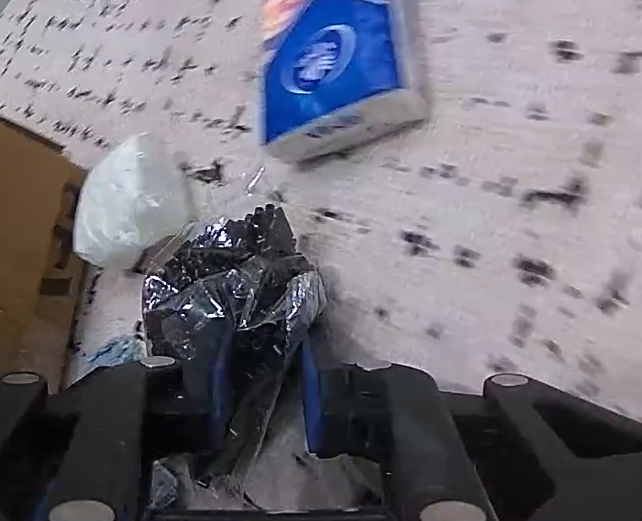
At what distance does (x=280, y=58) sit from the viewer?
190mm

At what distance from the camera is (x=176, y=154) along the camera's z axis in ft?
0.79

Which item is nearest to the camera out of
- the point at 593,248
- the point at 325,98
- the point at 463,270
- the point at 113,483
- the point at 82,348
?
the point at 113,483

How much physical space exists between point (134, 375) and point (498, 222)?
0.10 m

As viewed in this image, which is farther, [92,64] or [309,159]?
[92,64]

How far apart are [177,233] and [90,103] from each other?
0.12 meters

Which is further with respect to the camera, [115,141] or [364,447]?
[115,141]

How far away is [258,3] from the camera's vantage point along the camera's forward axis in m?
0.24

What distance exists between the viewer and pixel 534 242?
141 mm

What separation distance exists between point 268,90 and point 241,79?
44 mm

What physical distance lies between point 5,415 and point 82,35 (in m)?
0.32

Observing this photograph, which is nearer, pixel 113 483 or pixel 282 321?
pixel 113 483

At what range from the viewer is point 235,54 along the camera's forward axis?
0.774 feet

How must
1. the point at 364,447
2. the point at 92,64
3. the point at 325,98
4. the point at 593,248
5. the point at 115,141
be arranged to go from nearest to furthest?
the point at 364,447 < the point at 593,248 < the point at 325,98 < the point at 115,141 < the point at 92,64

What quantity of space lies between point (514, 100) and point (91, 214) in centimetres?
15.3

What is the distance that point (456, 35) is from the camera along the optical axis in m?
0.18

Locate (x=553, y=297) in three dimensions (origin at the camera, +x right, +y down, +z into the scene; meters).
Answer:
(0.051, 0.009, 0.134)

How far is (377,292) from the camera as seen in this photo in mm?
166

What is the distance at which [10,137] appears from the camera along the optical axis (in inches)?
8.66

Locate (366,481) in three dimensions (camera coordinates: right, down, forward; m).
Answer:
(0.011, 0.053, 0.146)

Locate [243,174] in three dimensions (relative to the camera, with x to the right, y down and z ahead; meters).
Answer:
(-0.027, -0.030, 0.218)

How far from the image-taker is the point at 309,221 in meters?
0.19

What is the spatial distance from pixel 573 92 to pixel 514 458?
105 mm
